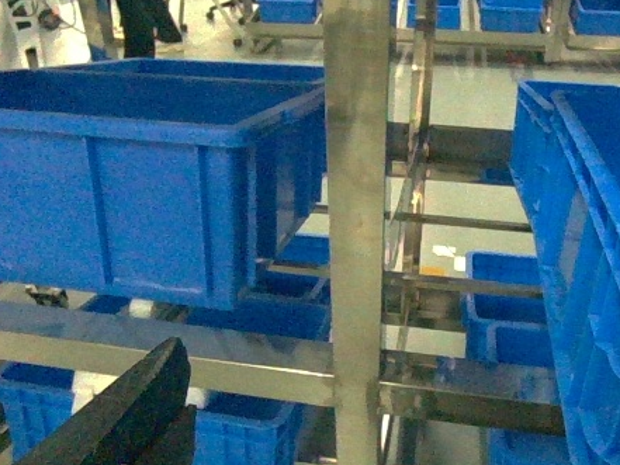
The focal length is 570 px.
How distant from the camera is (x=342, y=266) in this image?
0.40m

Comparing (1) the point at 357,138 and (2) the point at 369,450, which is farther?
(2) the point at 369,450

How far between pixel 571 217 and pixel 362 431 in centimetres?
25.1

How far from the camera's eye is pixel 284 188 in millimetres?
609

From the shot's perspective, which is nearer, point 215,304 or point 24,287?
point 215,304

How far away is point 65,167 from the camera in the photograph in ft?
1.68

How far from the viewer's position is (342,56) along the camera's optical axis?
1.075ft

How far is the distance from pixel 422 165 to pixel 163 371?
41.03 inches

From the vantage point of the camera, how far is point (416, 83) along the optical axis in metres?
1.03

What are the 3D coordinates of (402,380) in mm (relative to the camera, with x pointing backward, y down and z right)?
(-451, 118, 74)

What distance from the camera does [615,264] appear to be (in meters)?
0.29

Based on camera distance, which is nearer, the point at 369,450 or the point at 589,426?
the point at 589,426

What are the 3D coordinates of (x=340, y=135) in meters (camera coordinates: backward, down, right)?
(-0.353, -0.060, 0.020)

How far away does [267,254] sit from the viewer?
576 mm

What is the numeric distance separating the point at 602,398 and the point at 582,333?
0.157 feet

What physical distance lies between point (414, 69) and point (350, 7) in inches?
29.72

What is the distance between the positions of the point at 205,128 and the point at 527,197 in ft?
1.37

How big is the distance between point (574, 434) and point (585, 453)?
0.050 feet

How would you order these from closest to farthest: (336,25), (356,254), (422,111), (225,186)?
(336,25) → (356,254) → (225,186) → (422,111)

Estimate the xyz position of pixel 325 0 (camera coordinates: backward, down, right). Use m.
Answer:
(-0.315, -0.130, 0.009)

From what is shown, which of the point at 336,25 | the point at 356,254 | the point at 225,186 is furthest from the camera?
the point at 225,186

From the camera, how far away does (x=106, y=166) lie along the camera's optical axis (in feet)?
1.65

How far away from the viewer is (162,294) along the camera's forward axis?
0.54m
